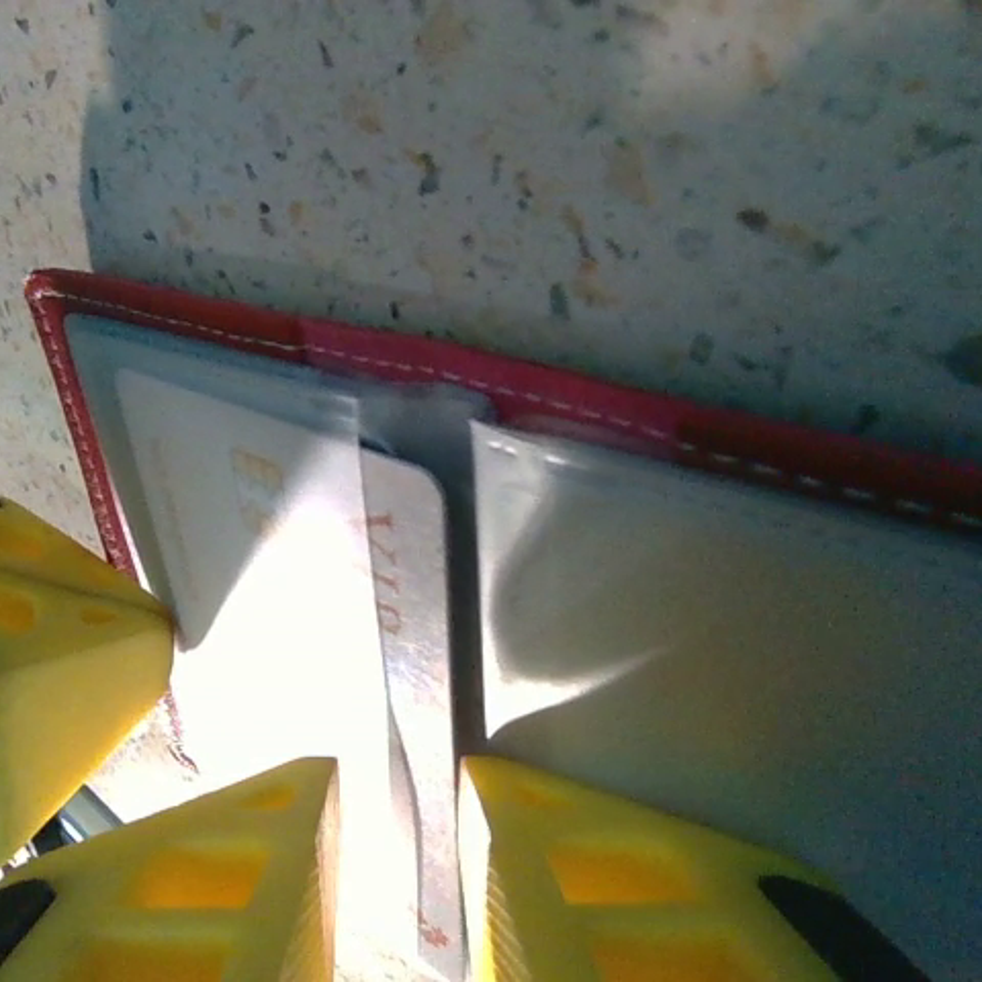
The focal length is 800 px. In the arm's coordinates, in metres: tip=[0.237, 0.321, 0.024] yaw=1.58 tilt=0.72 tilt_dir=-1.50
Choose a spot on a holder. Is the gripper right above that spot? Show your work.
Holder: pixel (549, 389)
Going straight down, the gripper lands at: (434, 763)
Error right in the image ≈ 0.008 m
Error up in the image ≈ 0.050 m
Image right, in the arm's axes = (cos(yaw), sin(yaw)) = (cos(1.58), sin(1.58)) = (-0.009, 1.000)
Image up, in the arm's axes = (-sin(yaw), cos(yaw)) = (-1.000, -0.009)
Move = error right · image right + error up · image up = 0.008 · (-0.009, 1.000) + 0.050 · (-1.000, -0.009) = (-0.050, 0.008) m
New position = tip + move = (0.237, 0.321) + (-0.050, 0.008) = (0.187, 0.329) m
Distance to move = √((-0.050)² + 0.008²) = 0.051 m
Lined up (within 0.02 m)? 0.051 ≥ 0.02, so no
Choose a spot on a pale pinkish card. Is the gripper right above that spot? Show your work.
Pale pinkish card: pixel (414, 596)
Going straight down, the gripper lands at: (434, 763)
Error right in the image ≈ -0.003 m
Error up in the image ≈ 0.024 m
Image right, in the arm's axes = (cos(yaw), sin(yaw)) = (cos(1.58), sin(1.58)) = (-0.009, 1.000)
Image up, in the arm's axes = (-sin(yaw), cos(yaw)) = (-1.000, -0.009)
Move = error right · image right + error up · image up = -0.003 · (-0.009, 1.000) + 0.024 · (-1.000, -0.009) = (-0.024, -0.003) m
New position = tip + move = (0.237, 0.321) + (-0.024, -0.003) = (0.213, 0.318) m
Distance to move = √((-0.024)² + (-0.003)²) = 0.024 m
Lined up (within 0.02 m)? 0.024 ≥ 0.02, so no
